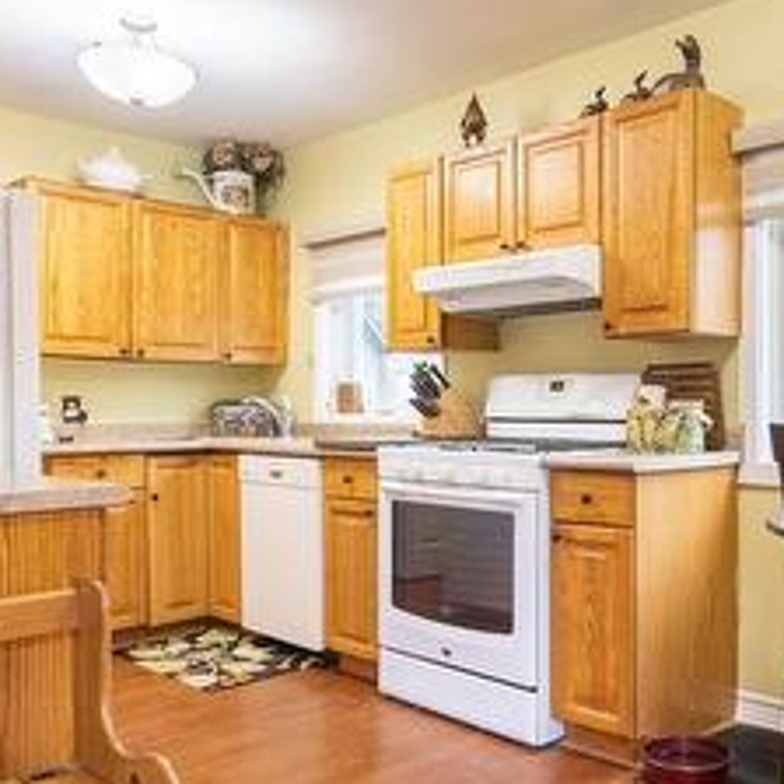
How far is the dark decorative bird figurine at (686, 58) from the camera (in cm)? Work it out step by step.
Opposite edges: (678, 37), (678, 90)
True size ≈ 17.5 cm
Size in the image = 90 − 37 = 53 px
Focal length ≈ 910 px
Distance = focal length × true size ÷ size in the image = 910 × 17.5 ÷ 53 = 300.5 cm
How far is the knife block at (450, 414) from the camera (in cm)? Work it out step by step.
Opposite edges: (419, 424), (482, 424)
True size ≈ 27.0 cm
Size in the image = 482 − 419 = 63 px
Distance = focal length × true size ÷ size in the image = 910 × 27.0 ÷ 63 = 390.0 cm
